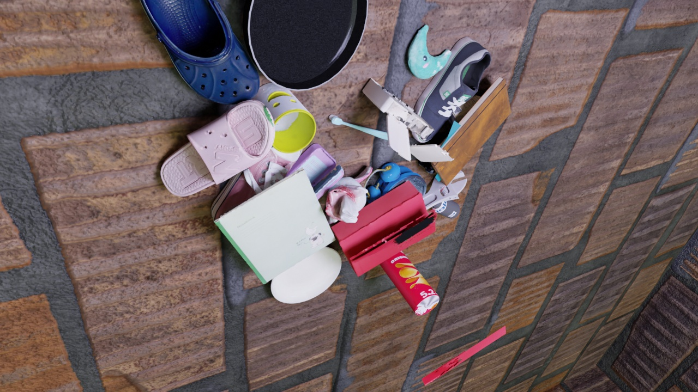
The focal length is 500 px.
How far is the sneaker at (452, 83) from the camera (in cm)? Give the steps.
Edge pixels: (481, 45), (417, 141)
Physical size across the line of sight ≈ 23.9 cm
Size in pixels = √((481 − 417)² + (141 − 45)²) = 115 px
Depth = focal length × physical size ÷ size in pixels = 500 × 23.9 ÷ 115 = 103.9 cm
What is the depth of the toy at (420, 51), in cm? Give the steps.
Edge pixels: (414, 36), (442, 68)
Physical size across the line of sight ≈ 8.3 cm
Size in pixels = √((442 − 414)² + (68 − 36)²) = 43 px
Depth = focal length × physical size ÷ size in pixels = 500 × 8.3 ÷ 43 = 96.5 cm
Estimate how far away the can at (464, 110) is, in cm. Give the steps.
Edge pixels: (475, 95), (451, 123)
Physical size across the line of sight ≈ 8.2 cm
Size in pixels = √((475 − 451)² + (123 − 95)²) = 37 px
Depth = focal length × physical size ÷ size in pixels = 500 × 8.2 ÷ 37 = 110.8 cm
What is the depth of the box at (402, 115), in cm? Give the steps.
Edge pixels: (367, 81), (452, 161)
Physical size across the line of sight ≈ 21.9 cm
Size in pixels = √((452 − 367)² + (161 − 81)²) = 117 px
Depth = focal length × physical size ÷ size in pixels = 500 × 21.9 ÷ 117 = 93.6 cm
